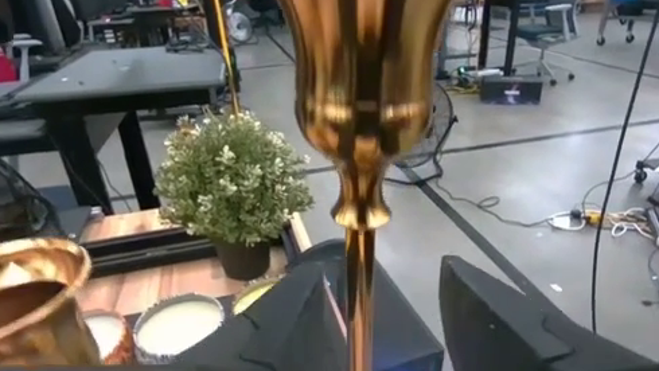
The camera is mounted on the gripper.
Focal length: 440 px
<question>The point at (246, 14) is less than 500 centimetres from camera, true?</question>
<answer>No</answer>
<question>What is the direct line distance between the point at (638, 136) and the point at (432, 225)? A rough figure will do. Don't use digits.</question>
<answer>Two hundred four centimetres</answer>
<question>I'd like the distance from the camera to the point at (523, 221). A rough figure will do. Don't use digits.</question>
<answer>Two hundred twenty-four centimetres</answer>
